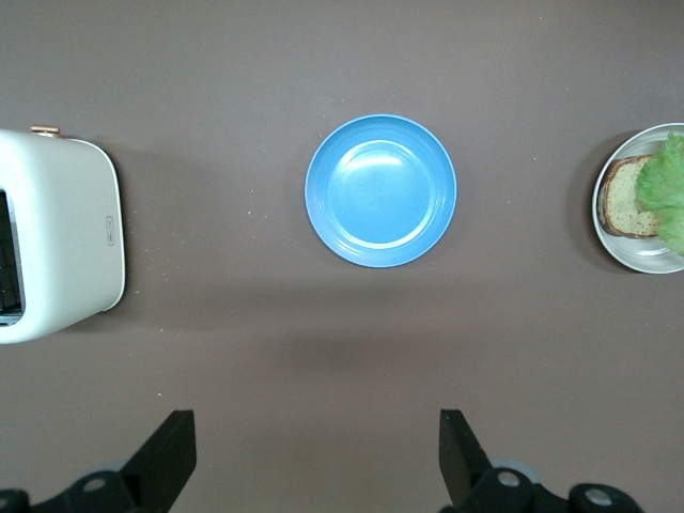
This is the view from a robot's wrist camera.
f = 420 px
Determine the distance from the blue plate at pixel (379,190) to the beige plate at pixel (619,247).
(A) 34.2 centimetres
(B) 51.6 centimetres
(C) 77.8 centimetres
(A)

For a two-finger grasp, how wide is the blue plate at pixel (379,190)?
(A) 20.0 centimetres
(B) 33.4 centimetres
(A)

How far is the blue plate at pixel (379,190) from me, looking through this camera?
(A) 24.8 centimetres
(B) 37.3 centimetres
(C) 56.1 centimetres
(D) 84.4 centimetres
(C)

